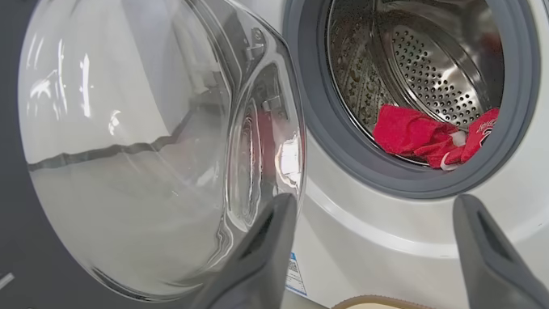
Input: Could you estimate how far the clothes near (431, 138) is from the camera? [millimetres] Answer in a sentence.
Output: The distance between the lens and the clothes near (431, 138) is 529 millimetres.
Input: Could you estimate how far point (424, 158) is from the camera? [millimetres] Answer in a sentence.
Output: The distance between the lens and point (424, 158) is 539 millimetres.
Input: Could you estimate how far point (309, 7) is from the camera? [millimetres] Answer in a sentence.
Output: The distance between the lens and point (309, 7) is 518 millimetres.
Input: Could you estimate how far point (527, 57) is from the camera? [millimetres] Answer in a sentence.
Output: The distance between the lens and point (527, 57) is 330 millimetres.
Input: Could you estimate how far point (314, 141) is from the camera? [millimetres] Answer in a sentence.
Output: The distance between the lens and point (314, 141) is 587 millimetres.
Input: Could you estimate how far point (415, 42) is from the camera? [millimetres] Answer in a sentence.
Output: The distance between the lens and point (415, 42) is 795 millimetres.
